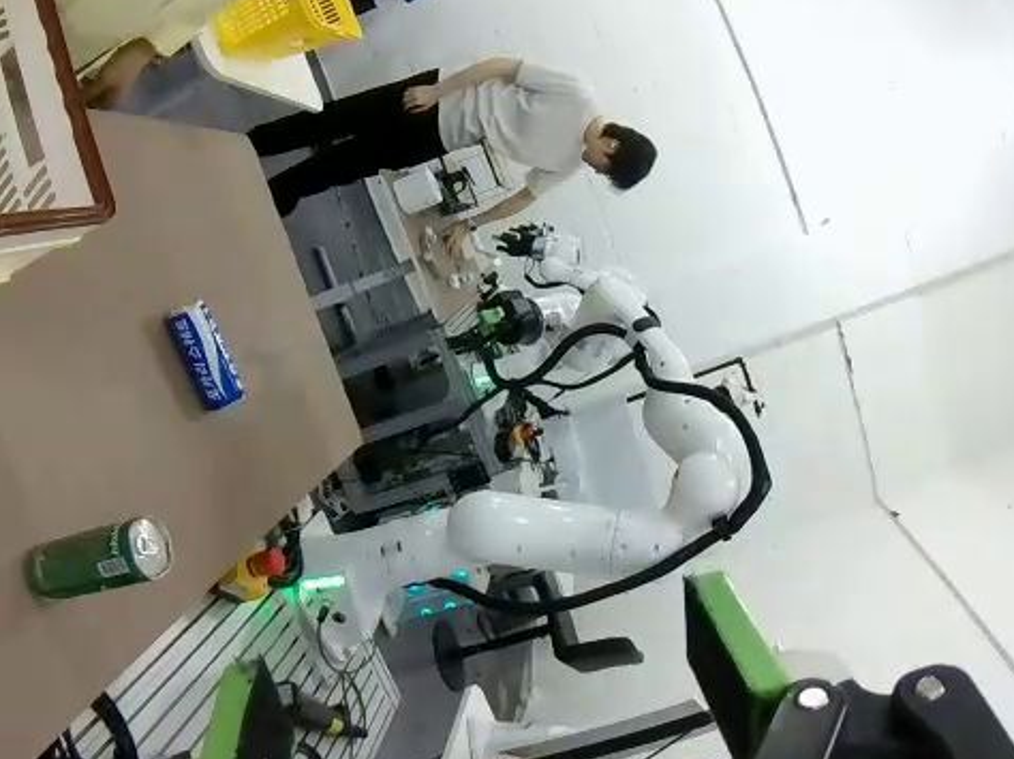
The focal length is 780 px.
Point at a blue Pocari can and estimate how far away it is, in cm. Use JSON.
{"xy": [193, 328], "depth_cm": 102.3}
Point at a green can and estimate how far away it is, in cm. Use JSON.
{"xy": [116, 556], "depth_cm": 61.3}
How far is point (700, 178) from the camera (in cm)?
307.3
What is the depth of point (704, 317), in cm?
320.8
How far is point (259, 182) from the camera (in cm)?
150.3
